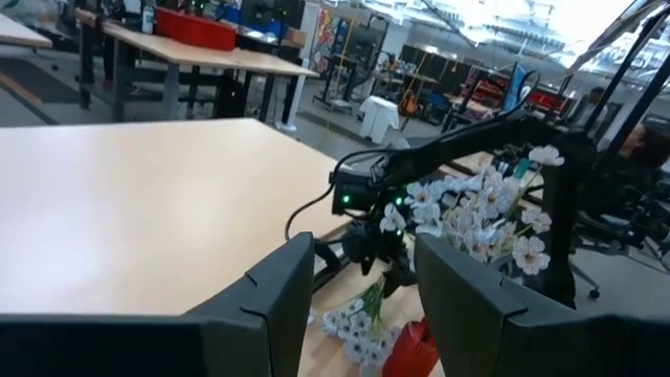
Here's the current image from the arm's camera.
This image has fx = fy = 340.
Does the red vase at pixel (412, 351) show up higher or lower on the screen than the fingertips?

lower

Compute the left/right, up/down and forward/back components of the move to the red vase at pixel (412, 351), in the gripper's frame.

right: 89 millimeters, then down: 296 millimeters, then forward: 252 millimeters

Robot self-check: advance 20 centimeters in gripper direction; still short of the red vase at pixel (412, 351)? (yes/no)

yes

